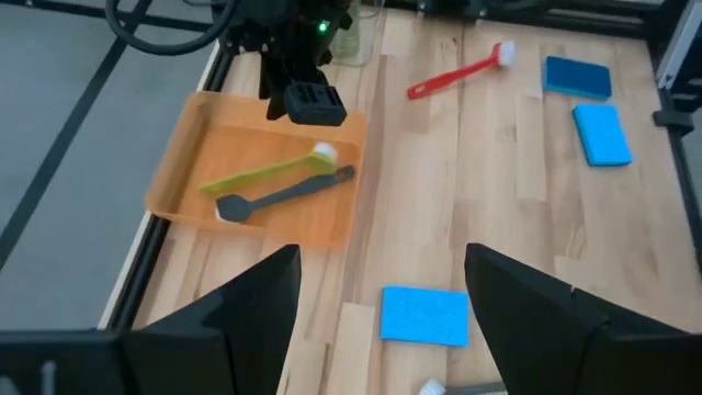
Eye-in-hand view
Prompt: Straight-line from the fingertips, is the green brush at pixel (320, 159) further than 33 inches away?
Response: No.

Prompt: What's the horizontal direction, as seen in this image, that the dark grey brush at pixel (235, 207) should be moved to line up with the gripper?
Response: Right.

